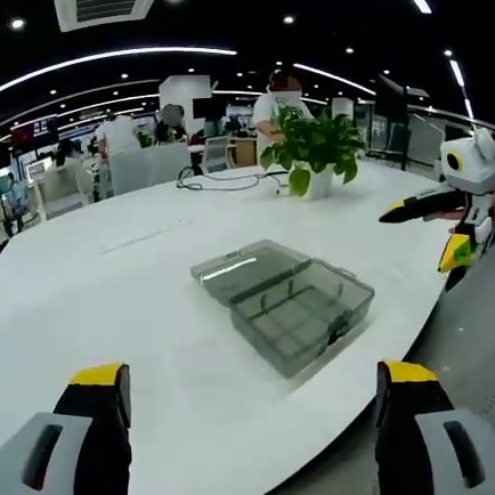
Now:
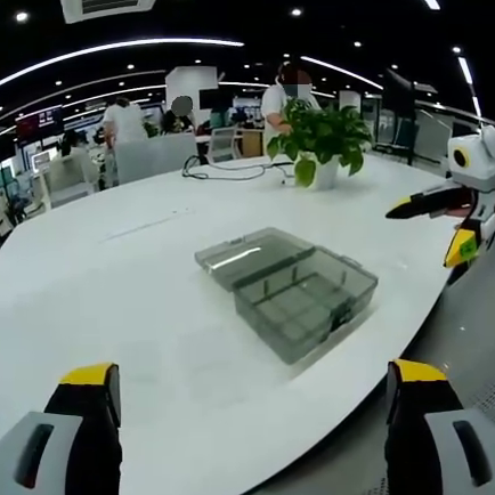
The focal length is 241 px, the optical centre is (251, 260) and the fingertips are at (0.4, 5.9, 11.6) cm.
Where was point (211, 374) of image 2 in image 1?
[209, 389]
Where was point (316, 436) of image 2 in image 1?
[318, 448]
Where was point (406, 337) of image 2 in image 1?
[404, 346]
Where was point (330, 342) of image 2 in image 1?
[327, 355]
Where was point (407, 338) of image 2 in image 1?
[405, 347]
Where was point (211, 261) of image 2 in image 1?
[206, 274]
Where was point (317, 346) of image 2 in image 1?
[314, 359]
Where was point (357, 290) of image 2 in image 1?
[354, 302]
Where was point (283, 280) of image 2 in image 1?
[279, 293]
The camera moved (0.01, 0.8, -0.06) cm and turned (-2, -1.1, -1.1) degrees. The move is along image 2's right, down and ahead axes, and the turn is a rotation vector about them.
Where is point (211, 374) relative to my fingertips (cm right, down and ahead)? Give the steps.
Same point in image 1: (209, 389)
Lens distortion: too large to triangulate
Depth ≈ 23.4 cm
Right of the camera ≈ -4.2 cm
Down from the camera ≈ 12.2 cm
Offset = (right, down, depth) - fingertips = (-4.2, 12.2, 23.4) - (0.4, 5.9, 11.6) = (-4.6, 6.3, 11.8) cm
If I closed now, would that point be between the fingertips? no
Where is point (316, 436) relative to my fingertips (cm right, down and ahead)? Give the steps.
Same point in image 1: (318, 448)
Lens distortion: too large to triangulate
Depth ≈ 17.1 cm
Right of the camera ≈ 6.0 cm
Down from the camera ≈ 16.1 cm
Offset = (right, down, depth) - fingertips = (6.0, 16.1, 17.1) - (0.4, 5.9, 11.6) = (5.6, 10.2, 5.5) cm
If I closed now, would that point be between the fingertips? no
